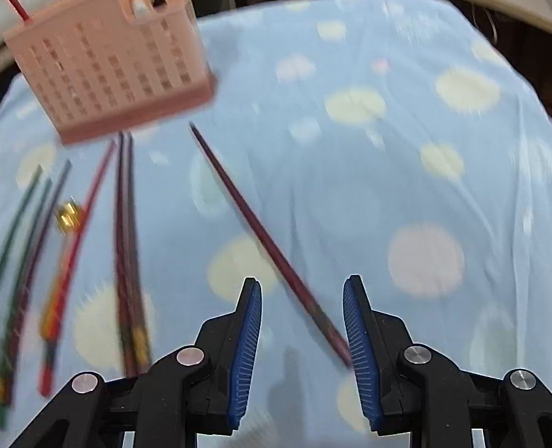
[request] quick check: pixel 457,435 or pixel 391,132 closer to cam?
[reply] pixel 457,435
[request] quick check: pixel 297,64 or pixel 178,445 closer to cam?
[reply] pixel 178,445
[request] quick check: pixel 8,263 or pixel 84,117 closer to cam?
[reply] pixel 8,263
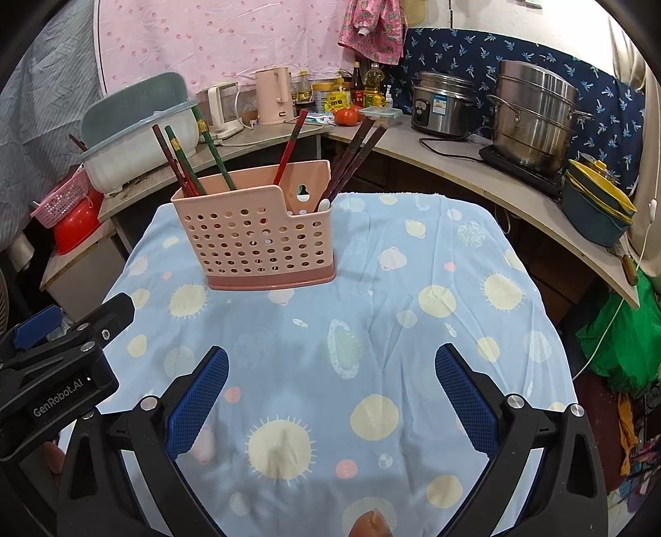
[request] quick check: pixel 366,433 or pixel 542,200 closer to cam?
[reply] pixel 366,433
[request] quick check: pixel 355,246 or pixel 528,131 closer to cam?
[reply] pixel 355,246
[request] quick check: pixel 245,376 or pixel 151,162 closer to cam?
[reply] pixel 245,376
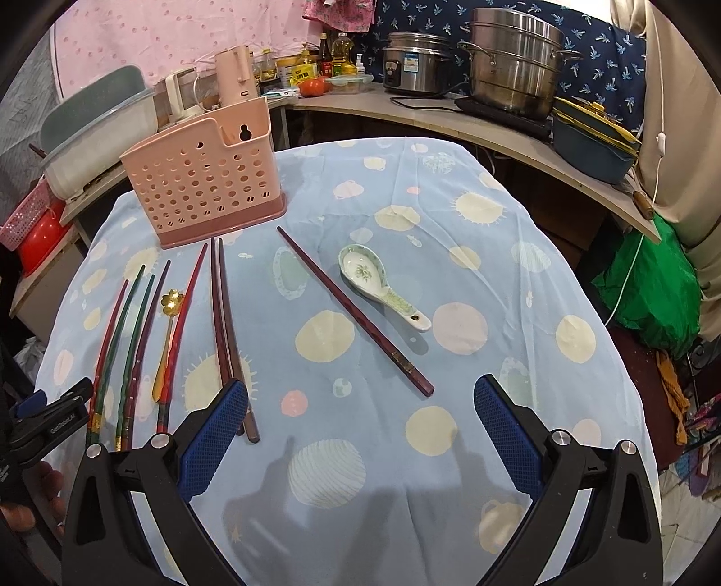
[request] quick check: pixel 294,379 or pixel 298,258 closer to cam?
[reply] pixel 294,379
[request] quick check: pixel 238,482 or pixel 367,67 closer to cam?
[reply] pixel 238,482
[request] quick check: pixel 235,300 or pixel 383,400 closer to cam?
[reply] pixel 383,400
